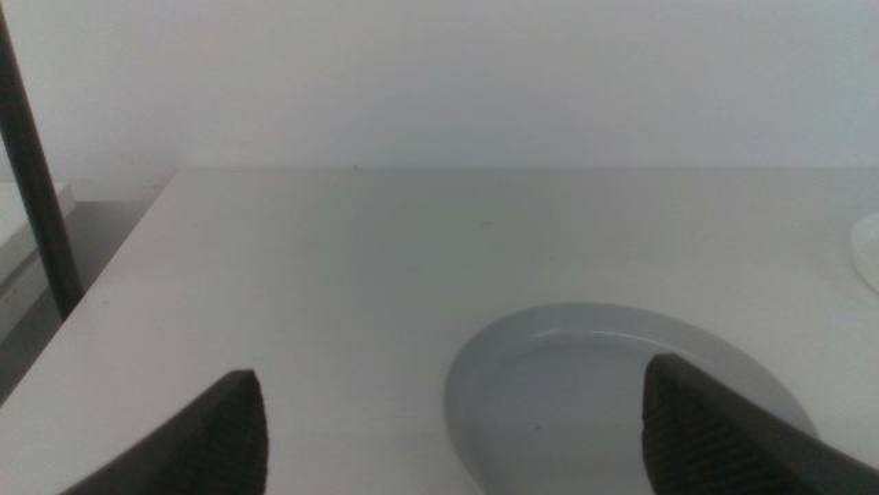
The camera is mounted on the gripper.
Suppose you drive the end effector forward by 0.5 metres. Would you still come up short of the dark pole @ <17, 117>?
no
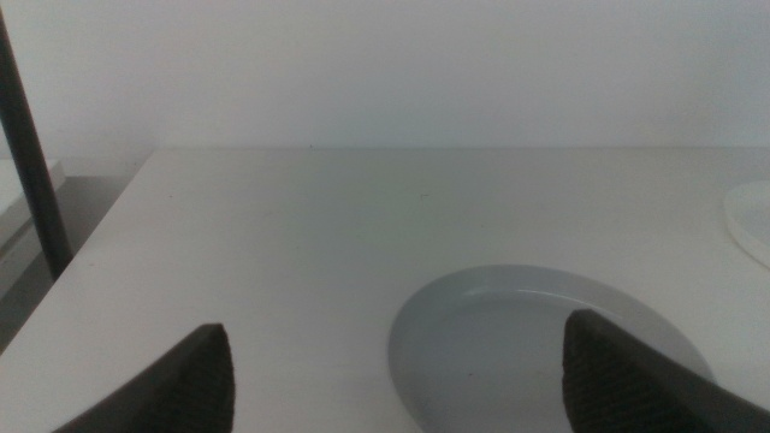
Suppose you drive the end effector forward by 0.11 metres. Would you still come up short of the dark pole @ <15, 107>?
yes
